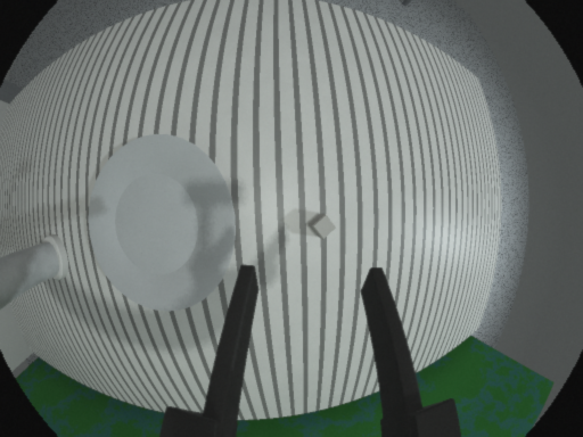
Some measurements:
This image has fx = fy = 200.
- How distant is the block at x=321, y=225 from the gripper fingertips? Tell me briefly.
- The Euclidean distance from the gripper fingertips to the block at x=321, y=225 is 15.2 centimeters.
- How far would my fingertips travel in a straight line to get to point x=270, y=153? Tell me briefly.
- The distance from the fingertips to point x=270, y=153 is 20.0 centimeters.
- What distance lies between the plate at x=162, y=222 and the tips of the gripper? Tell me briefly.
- The plate at x=162, y=222 sits 22.9 centimeters from the gripper's fingertips.
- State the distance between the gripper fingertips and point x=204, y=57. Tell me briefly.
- The Euclidean distance from the gripper fingertips to point x=204, y=57 is 35.2 centimeters.
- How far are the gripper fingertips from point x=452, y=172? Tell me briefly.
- Point x=452, y=172 is located 43.1 centimeters from the end effector's fingertips.
